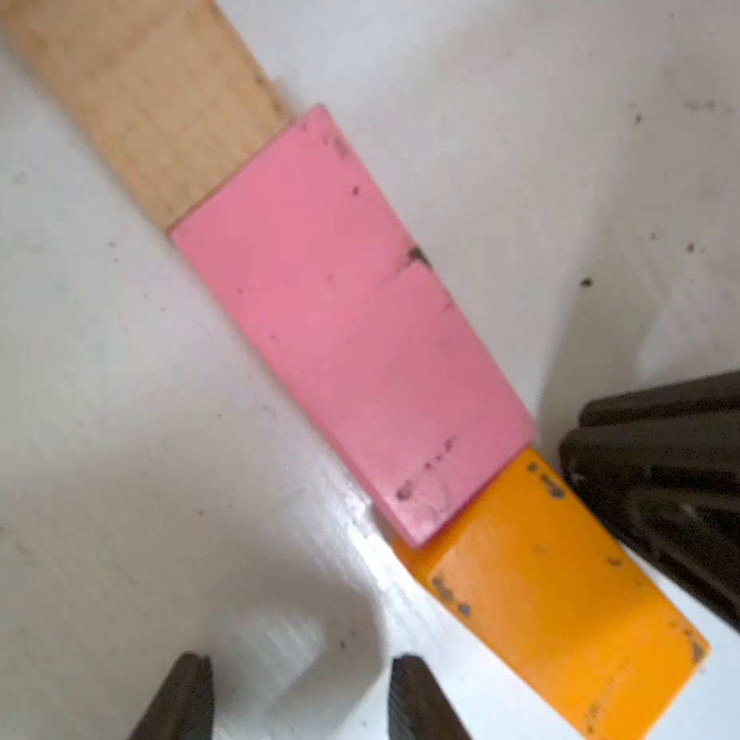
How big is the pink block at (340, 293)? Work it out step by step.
Physical span ≈ 5.9 cm
Edges: (243, 168), (486, 483)
Span in pixels = √((486 − 243)² + (483 − 168)²) = 398 px
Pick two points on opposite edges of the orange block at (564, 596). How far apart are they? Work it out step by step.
Physical span ≈ 2.8 cm
Edges: (502, 659), (617, 544)
Span in pixels = √((617 − 502)² + (659 − 544)²) = 163 px
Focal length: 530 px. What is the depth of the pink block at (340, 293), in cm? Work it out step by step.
Depth = focal length × physical span / span in pixels = 530 × 5.9 / 398 = 7.9 cm
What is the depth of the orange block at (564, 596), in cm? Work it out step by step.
Depth = focal length × physical span / span in pixels = 530 × 2.8 / 163 = 9.1 cm
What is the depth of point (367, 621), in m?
0.096
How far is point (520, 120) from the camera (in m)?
0.089
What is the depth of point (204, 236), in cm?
7.5
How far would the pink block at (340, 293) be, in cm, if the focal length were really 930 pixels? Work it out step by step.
Depth = focal length × physical span / span in pixels = 930 × 5.9 / 398 = 13.8 cm
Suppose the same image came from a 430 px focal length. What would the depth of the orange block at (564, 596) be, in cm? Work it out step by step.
Depth = focal length × physical span / span in pixels = 430 × 2.8 / 163 = 7.4 cm
